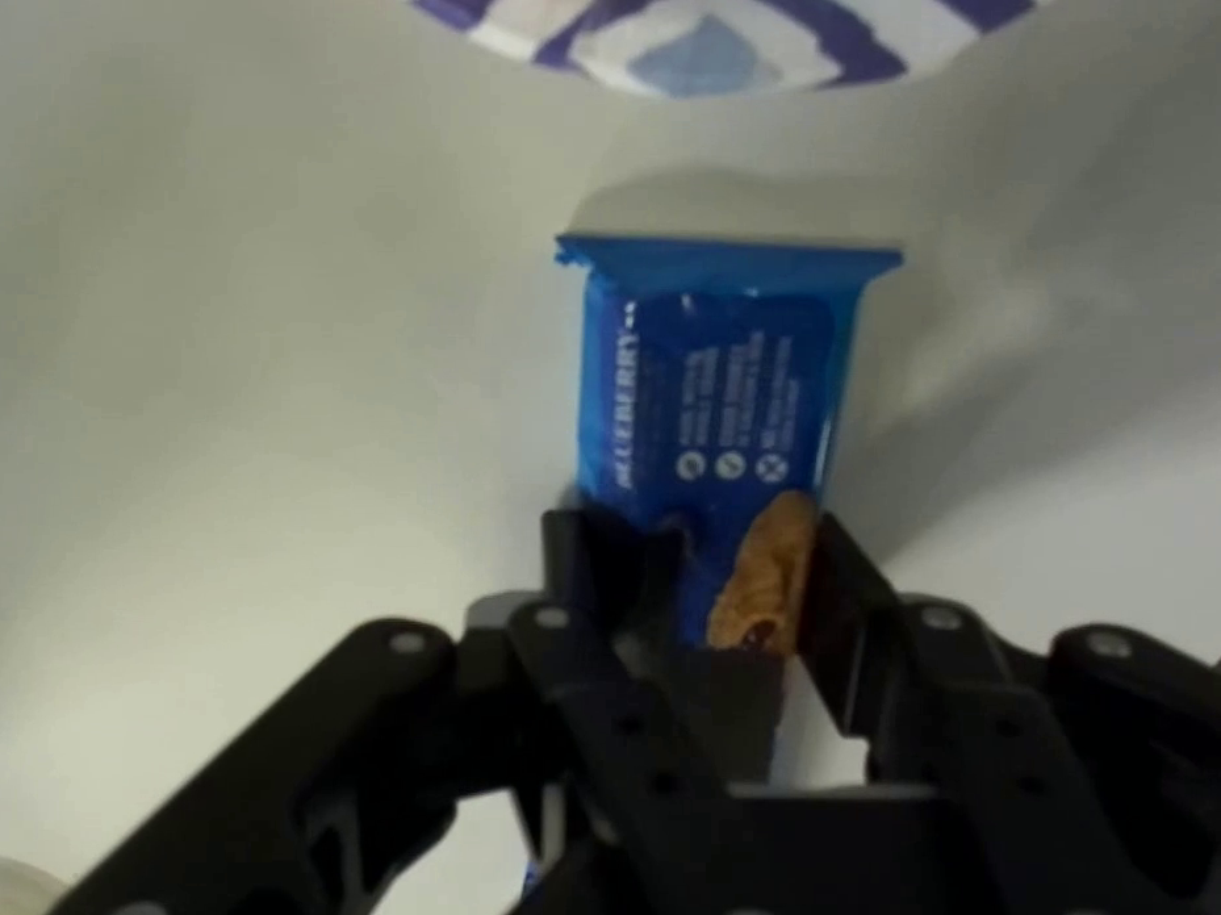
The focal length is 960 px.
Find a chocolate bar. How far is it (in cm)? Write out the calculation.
Location: (718, 368)
Endpoints: (710, 644), (730, 243)
Apparent span = √((730 − 710)² + (644 − 243)²) = 401 px
Real span ≈ 6.3 cm
Depth = focal length × real span ÷ apparent span = 960 × 6.3 ÷ 401 = 15.1 cm
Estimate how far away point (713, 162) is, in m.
0.145
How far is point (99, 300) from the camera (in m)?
0.155
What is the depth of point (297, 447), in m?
0.164
